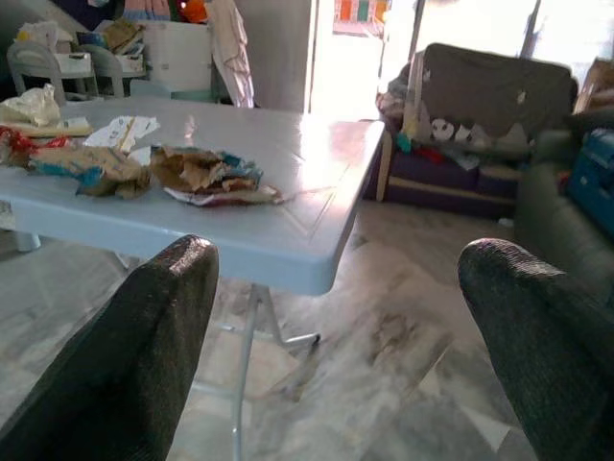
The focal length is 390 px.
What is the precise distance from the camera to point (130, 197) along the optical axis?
0.44 m

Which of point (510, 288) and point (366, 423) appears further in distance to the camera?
point (366, 423)

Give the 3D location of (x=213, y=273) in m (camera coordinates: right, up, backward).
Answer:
(-0.024, -0.012, -0.100)

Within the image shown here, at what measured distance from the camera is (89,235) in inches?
15.46

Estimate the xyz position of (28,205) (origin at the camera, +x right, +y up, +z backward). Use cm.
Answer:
(-29.5, 2.3, -41.1)

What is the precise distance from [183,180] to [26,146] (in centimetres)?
22.8

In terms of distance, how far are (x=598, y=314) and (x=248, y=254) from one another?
30.8 centimetres

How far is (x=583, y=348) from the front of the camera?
61 mm

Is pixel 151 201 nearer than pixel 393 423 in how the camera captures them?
Yes

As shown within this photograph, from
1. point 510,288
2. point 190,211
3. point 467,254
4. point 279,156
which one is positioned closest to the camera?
point 510,288

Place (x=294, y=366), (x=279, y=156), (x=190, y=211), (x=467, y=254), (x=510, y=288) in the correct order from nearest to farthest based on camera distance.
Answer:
(x=510, y=288), (x=467, y=254), (x=190, y=211), (x=279, y=156), (x=294, y=366)

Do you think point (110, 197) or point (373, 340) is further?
point (373, 340)

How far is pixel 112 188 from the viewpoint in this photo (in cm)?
43.0

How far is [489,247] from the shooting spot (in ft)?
0.31

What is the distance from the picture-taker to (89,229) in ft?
1.28

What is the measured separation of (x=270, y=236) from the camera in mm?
377

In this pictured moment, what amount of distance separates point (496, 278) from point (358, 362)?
1193 millimetres

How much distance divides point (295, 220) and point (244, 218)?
5.3cm

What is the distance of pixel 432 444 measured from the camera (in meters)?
0.97

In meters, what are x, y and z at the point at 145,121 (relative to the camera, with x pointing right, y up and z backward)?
(-0.238, 0.154, -0.571)

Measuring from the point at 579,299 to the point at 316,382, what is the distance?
3.735ft

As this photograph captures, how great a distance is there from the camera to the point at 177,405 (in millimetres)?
75

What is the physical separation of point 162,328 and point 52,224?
0.42m
